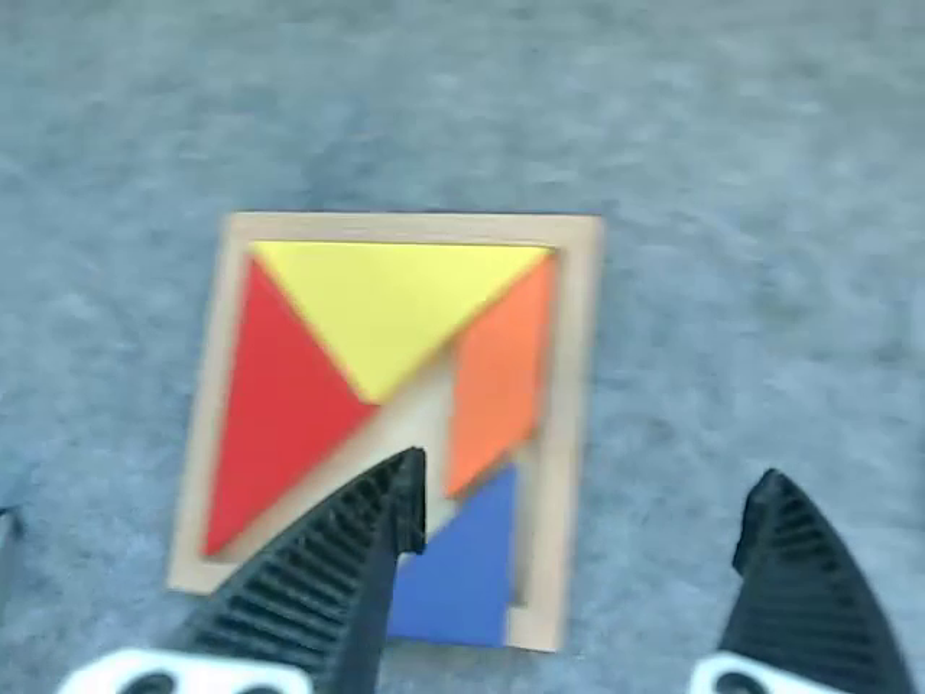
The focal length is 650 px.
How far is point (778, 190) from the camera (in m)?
0.186
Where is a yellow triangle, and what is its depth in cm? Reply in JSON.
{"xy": [389, 302], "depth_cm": 19.7}
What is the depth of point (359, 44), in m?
0.225
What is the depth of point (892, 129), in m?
0.182
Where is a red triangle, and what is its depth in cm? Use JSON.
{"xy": [275, 407], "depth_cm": 19.9}
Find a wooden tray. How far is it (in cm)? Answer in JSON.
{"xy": [414, 226], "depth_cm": 20.1}
